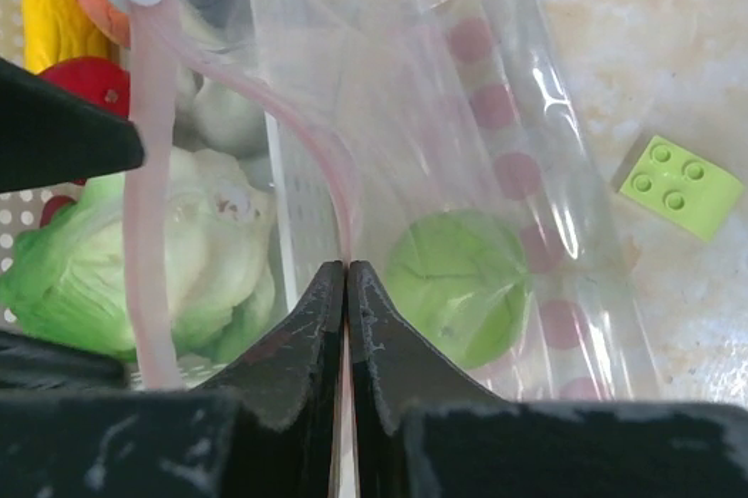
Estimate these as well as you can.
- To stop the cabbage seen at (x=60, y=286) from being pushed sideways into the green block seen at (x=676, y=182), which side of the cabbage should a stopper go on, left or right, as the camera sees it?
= right
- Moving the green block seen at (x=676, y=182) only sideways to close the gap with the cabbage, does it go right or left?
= left
